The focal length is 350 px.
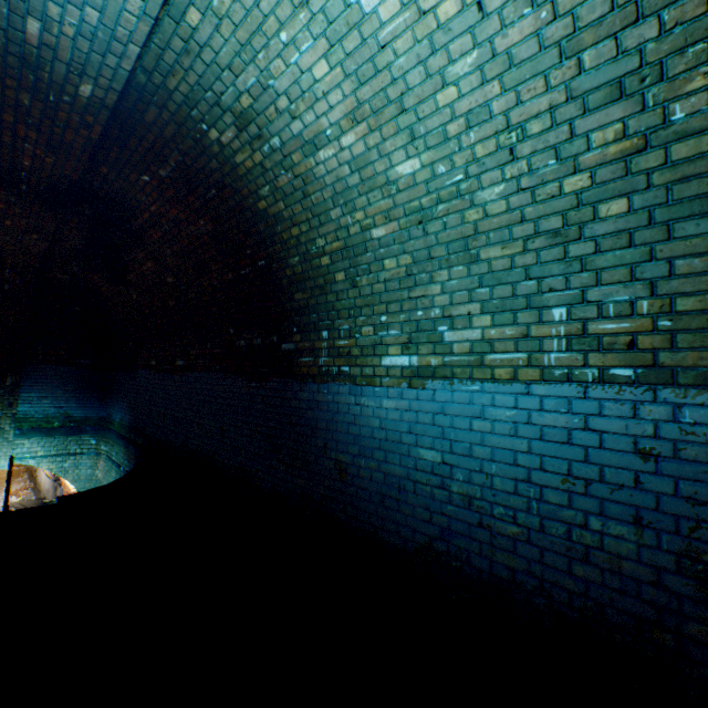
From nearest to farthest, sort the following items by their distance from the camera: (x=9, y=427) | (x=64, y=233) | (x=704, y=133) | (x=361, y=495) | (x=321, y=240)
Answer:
(x=704, y=133)
(x=361, y=495)
(x=321, y=240)
(x=64, y=233)
(x=9, y=427)

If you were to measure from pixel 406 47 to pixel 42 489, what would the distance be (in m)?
24.8

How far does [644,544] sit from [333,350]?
2.67m

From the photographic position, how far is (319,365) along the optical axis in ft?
12.3

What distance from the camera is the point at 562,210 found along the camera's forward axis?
211cm

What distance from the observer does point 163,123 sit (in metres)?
3.49

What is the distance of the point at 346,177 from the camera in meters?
2.99

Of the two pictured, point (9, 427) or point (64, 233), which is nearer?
point (64, 233)

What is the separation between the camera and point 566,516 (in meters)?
2.09

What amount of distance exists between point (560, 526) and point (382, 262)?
229 cm

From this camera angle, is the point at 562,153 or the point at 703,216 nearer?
the point at 703,216

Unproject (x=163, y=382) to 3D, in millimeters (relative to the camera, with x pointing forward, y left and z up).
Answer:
(7113, 3835, -567)

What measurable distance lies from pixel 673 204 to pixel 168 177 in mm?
4702

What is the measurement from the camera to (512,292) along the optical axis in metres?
2.37

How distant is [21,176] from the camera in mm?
4582

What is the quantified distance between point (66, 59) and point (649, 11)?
3891 mm

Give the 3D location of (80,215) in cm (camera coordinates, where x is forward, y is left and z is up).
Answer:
(580, 449, 228)

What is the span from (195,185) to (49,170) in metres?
2.01

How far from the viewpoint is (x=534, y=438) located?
225 cm

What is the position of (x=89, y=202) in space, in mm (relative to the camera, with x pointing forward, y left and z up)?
(5355, 4008, 2284)

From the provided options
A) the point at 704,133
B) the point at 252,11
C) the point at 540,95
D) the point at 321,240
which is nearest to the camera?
the point at 704,133

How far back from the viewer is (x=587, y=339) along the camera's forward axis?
6.79 ft

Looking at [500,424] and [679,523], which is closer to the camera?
[679,523]
